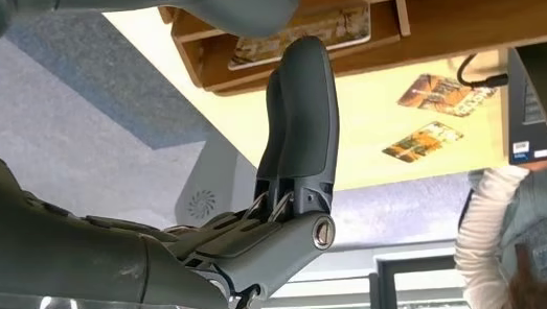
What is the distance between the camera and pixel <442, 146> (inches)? 20.6
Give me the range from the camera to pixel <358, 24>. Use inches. 6.3
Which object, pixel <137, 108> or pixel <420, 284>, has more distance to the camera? pixel <420, 284>
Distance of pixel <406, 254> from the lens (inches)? 150.1
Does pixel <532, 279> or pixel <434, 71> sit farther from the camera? pixel <532, 279>
